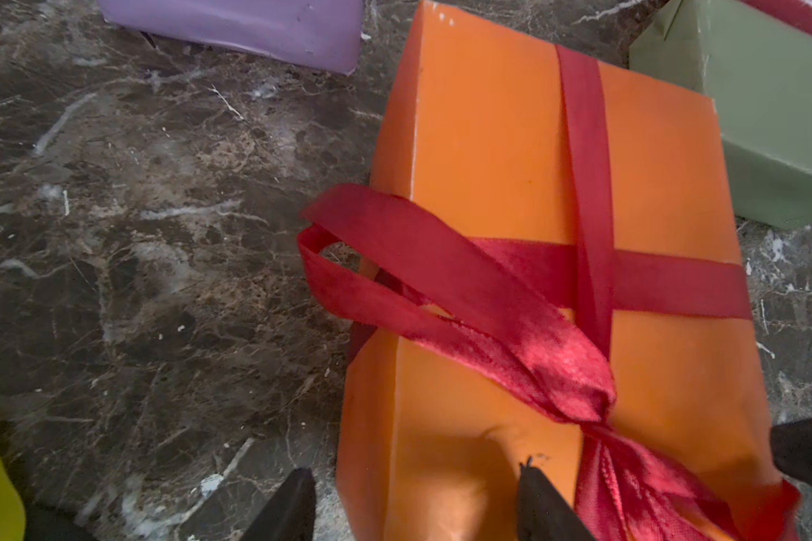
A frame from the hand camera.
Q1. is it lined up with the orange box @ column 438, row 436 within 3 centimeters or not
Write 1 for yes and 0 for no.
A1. 1

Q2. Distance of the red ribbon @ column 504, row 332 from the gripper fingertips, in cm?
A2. 4.5

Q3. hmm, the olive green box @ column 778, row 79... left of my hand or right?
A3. right

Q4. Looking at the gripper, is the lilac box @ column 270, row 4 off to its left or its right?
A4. left

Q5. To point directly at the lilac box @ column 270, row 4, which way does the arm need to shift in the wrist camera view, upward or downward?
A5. up

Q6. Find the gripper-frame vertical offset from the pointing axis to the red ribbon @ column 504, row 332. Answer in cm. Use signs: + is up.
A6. 3.4

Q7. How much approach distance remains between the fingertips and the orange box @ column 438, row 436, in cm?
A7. 0.6

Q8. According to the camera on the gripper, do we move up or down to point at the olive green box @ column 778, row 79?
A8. up

